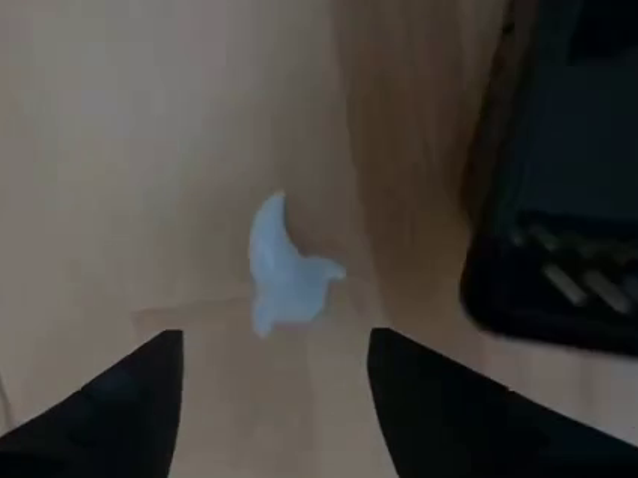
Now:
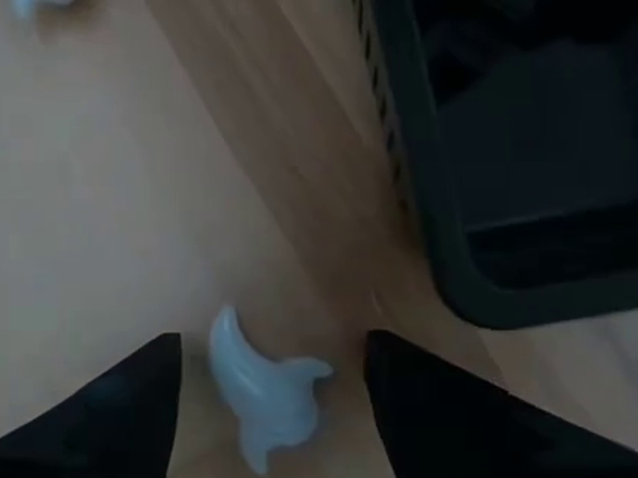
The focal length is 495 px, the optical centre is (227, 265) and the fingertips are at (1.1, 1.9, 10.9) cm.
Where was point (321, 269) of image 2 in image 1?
[371, 191]
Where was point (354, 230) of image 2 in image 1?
[416, 153]
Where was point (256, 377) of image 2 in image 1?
[283, 260]
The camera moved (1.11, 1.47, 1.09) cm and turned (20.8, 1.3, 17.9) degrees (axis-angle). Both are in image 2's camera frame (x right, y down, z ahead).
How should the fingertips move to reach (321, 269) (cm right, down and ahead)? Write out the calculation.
Match in image 1: (371, 191)
Lens distortion: small
Corrected for the turn = (371, 191) rotated by (-20.8, -1.3, -17.9) degrees = (357, 331)
Shift in y = 331 - 269 = 62 px
Pixels from centre = 331 - 265 = 66 px
Depth = (focal length · move down - pixels from centre · move ahead) / shift = (495 · 1.47 - 66 · 1.09) / 62 = (727.65 - 71.94) / 62 = 655.71 / 62 = 10.6 cm
Right of the camera = (x - centre x) · depth / focal length = (321 - 227) · 10.6 / 495 = 2.0 cm
Down from the camera = (y - centre y) · depth / focal length = (269 - 265) · 10.6 / 495 = 0.1 cm
From the fingertips = (right, down, depth) - fingertips = (2.0, 0.1, 10.6) - (1.1, 1.9, 10.9) = (0.9, -1.8, -0.3) cm
Between the fingers? maybe
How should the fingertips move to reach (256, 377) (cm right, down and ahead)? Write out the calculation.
Match in image 1: (283, 260)
Lens distortion: small
Corrected for the turn = (283, 260) rotated by (-20.8, -1.3, -17.9) degrees = (299, 427)
Shift in y = 427 - 377 = 50 px
Pixels from centre = 427 - 265 = 162 px
Depth = (focal length · move down - pixels from centre · move ahead) / shift = (495 · 1.47 - 162 · 1.09) / 50 = (727.65 - 176.58) / 50 = 551.07 / 50 = 11.0 cm
Right of the camera = (x - centre x) · depth / focal length = (256 - 227) · 11.0 / 495 = 0.6 cm
Down from the camera = (y - centre y) · depth / focal length = (377 - 265) · 11.0 / 495 = 2.5 cm
From the fingertips = (right, down, depth) - fingertips = (0.6, 2.5, 11.0) - (1.1, 1.9, 10.9) = (-0.5, 0.6, 0.1) cm
Between the fingers? yes
